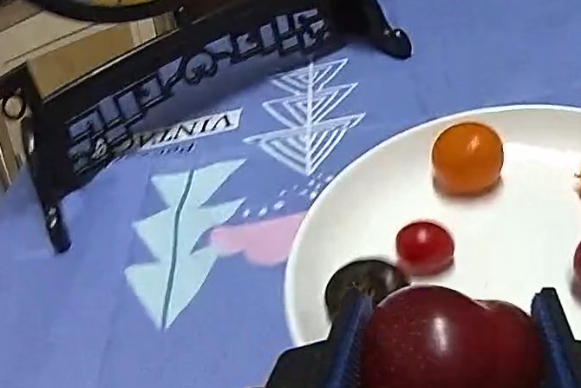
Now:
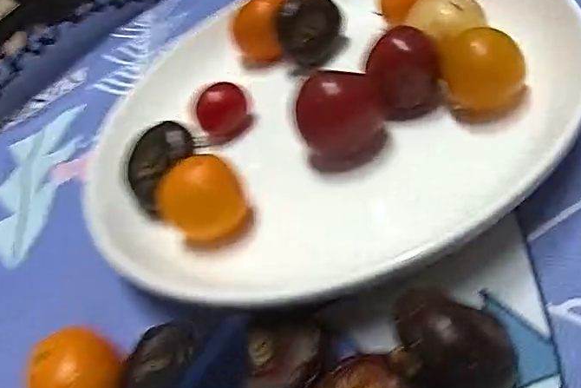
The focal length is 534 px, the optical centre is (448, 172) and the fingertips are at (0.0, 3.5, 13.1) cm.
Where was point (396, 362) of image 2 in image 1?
out of view
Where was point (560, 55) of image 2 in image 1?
out of view
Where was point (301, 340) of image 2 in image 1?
out of view
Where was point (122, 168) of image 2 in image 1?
[320, 287]
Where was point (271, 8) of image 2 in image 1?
[482, 150]
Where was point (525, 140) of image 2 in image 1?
out of view
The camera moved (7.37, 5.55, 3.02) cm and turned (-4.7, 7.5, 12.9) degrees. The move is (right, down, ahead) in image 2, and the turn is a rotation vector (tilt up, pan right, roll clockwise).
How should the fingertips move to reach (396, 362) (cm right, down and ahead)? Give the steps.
Match in image 1: out of view, so can't triangulate
Depth by eye ≈ 14.7 cm
Right of the camera ≈ -1.5 cm
Down from the camera ≈ 5.5 cm
Offset = (right, down, depth) − fingertips = (-1.5, 5.5, 14.7) − (0.0, 3.5, 13.1) = (-1.5, 2.0, 1.6) cm
If I closed now, would that point be between the fingertips? no
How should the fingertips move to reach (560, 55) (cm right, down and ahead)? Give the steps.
Match in image 1: out of view, so can't triangulate
Depth by eye ≈ 23.6 cm
Right of the camera ≈ 5.1 cm
Down from the camera ≈ -5.3 cm
Offset = (right, down, depth) − fingertips = (5.1, -5.3, 23.6) − (0.0, 3.5, 13.1) = (5.1, -8.8, 10.5) cm
If I closed now, would that point be between the fingertips? no
